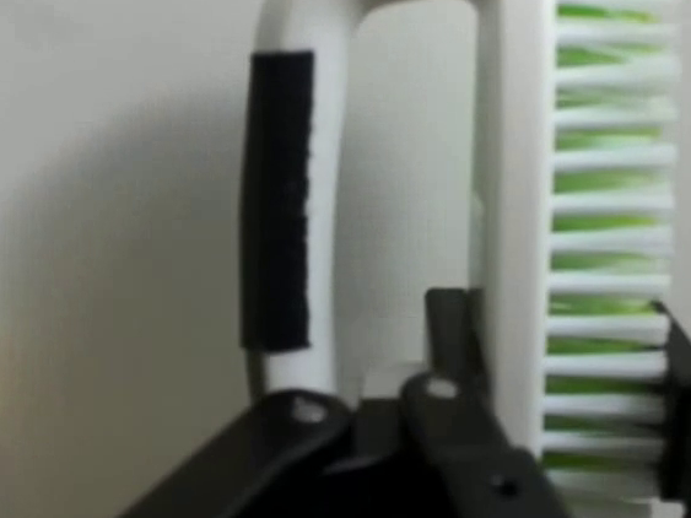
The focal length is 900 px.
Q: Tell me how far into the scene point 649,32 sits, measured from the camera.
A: 13.1 cm
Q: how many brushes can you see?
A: just one
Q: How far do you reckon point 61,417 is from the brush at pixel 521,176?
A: 11.8 cm
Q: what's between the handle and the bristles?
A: a straight white bar sits between the handle and the bristles.
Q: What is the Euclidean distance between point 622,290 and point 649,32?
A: 3.8 cm
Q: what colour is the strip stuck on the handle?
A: black
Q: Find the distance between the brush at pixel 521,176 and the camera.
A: 12.7 cm
